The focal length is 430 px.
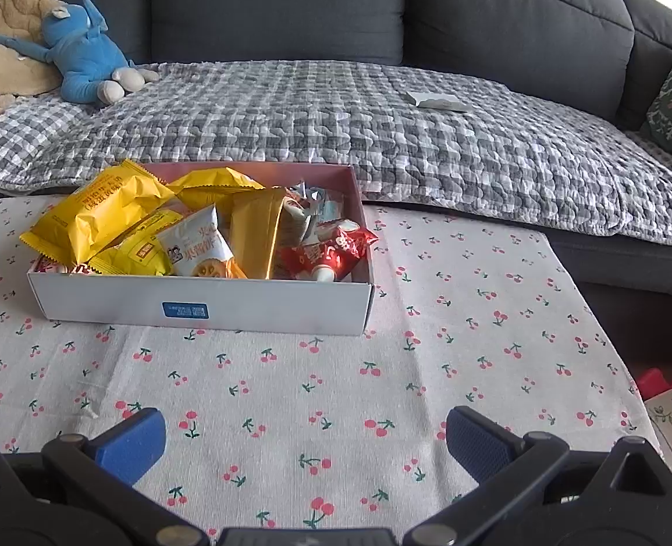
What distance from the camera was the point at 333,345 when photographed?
30.0 cm

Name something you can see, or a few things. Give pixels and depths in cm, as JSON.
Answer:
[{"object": "tablecloth", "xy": [310, 381], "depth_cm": 27.2}, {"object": "box", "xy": [203, 311], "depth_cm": 28.8}]

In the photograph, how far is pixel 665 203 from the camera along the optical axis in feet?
1.643

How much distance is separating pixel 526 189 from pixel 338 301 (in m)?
0.308

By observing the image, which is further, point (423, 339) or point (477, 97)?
point (477, 97)

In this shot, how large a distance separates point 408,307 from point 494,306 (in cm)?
7.9

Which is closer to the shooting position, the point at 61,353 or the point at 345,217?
the point at 61,353

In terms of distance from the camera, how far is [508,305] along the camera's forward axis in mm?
352

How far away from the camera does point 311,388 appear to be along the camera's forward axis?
0.267 meters

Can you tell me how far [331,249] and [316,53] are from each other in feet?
2.322

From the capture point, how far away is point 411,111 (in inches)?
20.45

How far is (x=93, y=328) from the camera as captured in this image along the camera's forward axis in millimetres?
293

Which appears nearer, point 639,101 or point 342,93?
point 342,93

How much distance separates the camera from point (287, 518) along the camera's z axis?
0.195 meters

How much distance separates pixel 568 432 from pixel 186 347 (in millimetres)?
271

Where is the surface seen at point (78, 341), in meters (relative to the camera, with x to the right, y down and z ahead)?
(-0.194, 0.049, 0.283)

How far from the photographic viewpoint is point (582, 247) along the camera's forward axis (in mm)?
495

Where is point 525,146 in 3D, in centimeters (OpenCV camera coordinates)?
(24.0, -16.3, 49.6)
